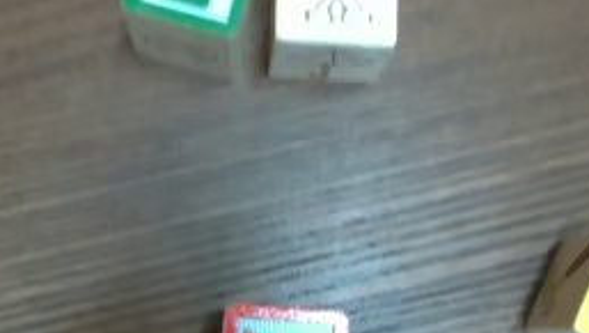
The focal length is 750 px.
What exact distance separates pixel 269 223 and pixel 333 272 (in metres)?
0.022

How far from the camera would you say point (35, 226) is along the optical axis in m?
0.203

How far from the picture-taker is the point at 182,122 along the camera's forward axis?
213 millimetres

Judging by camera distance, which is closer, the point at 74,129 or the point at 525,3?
the point at 74,129

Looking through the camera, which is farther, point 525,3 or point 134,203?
point 525,3

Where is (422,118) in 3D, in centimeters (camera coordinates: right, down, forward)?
(3.6, -1.3, 21.9)

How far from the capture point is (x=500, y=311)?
208 millimetres

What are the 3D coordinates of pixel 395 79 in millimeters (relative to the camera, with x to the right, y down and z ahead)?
(29, -24, 221)

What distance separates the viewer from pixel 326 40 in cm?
19.0

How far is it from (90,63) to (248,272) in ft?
0.245

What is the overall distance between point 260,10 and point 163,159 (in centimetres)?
5.1

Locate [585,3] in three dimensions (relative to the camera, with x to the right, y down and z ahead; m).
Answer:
(0.086, -0.047, 0.232)

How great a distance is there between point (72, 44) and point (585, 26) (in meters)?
0.150

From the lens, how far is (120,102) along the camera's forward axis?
0.213 m

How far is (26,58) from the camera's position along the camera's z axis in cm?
21.4

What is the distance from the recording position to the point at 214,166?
0.211 metres

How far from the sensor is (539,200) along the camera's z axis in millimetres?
216

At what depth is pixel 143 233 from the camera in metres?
0.205

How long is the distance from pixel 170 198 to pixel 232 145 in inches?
0.90

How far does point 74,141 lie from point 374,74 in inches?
3.37
